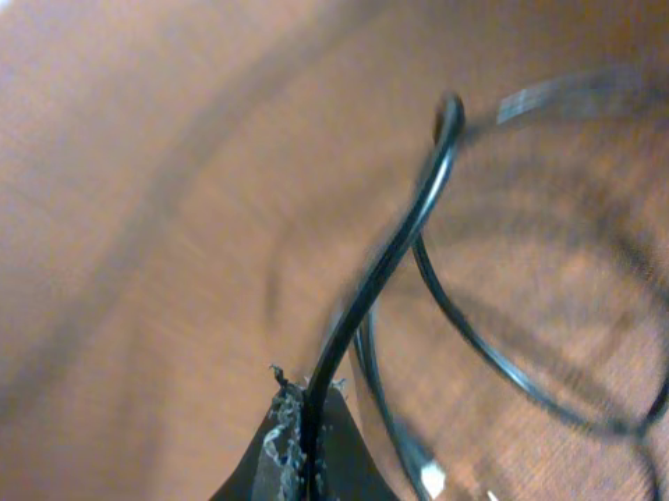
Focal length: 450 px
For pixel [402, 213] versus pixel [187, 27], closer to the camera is pixel [402, 213].
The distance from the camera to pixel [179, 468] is 19.1cm.
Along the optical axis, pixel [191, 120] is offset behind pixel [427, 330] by 6.1cm.
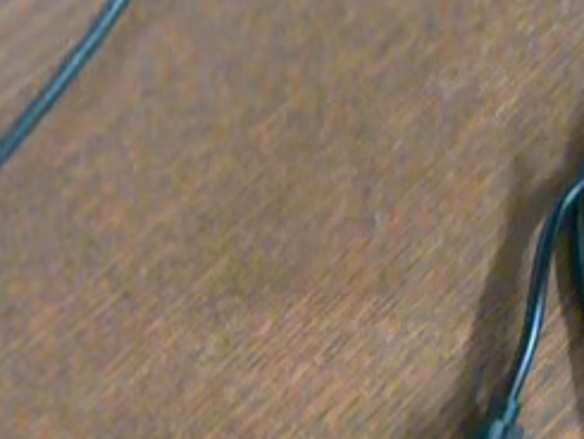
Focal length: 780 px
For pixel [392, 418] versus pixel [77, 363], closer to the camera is pixel [392, 418].
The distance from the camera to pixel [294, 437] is 16.1cm.
